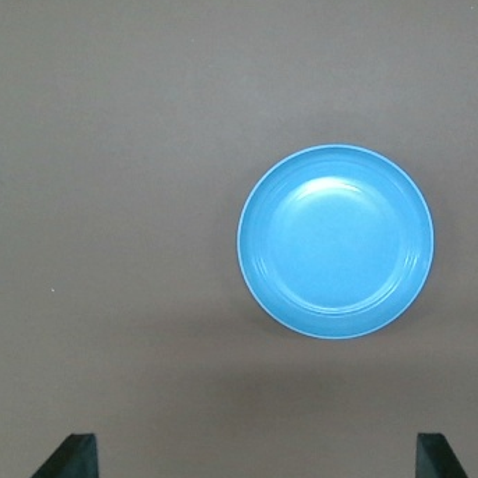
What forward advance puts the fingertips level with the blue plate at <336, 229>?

About 40.1 cm

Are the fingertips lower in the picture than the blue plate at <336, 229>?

Yes

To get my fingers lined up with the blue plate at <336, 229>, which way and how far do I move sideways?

Right 5.5 cm

